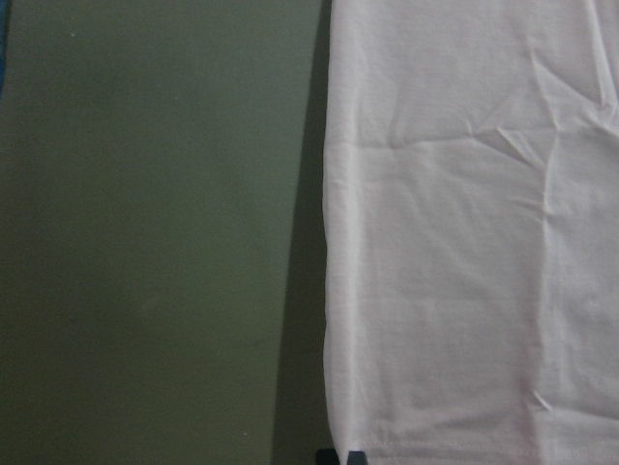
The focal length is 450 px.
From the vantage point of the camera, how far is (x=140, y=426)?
0.537ft

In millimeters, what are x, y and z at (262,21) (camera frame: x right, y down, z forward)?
(-19, -86, 182)

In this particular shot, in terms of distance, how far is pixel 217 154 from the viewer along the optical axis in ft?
0.575

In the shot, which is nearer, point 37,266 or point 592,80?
point 37,266

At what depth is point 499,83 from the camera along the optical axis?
0.195 metres

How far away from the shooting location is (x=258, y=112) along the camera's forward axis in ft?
0.587

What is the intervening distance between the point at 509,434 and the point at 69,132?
0.209 metres

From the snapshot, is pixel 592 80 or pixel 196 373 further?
pixel 592 80

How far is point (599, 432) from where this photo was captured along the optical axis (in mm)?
187

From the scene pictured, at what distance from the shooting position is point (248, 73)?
0.589ft

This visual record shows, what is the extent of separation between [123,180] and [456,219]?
13.3cm

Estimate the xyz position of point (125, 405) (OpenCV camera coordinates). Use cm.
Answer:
(-6.7, 6.2, 16.3)

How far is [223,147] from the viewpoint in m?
0.176

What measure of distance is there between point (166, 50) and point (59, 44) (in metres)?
0.040

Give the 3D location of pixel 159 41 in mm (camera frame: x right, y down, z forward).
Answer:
(-59, -76, 175)

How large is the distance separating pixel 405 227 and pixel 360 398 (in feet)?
0.230

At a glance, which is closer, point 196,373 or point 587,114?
point 196,373

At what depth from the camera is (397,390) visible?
0.582 ft

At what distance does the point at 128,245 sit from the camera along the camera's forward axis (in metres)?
0.168

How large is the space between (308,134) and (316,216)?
33 mm

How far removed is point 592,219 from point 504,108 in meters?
0.061
